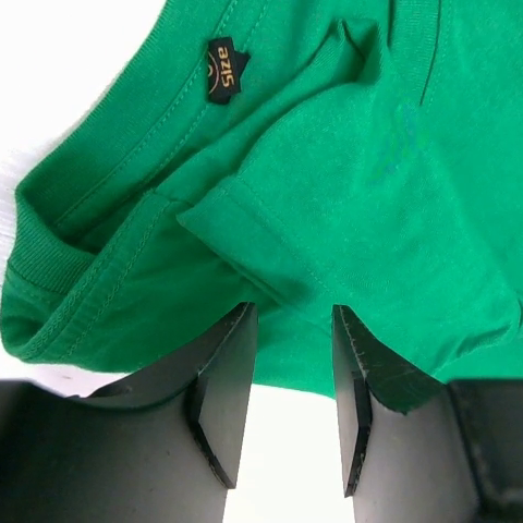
**Question:** I want to know how far the black woven size label is from the camera. No need to be exact. Tell me briefly.
**Answer:** The camera sees the black woven size label at a depth of 13 centimetres.

**Question:** Verify: width of the black woven size label > 2.1 centimetres? Reply YES or NO.
**Answer:** NO

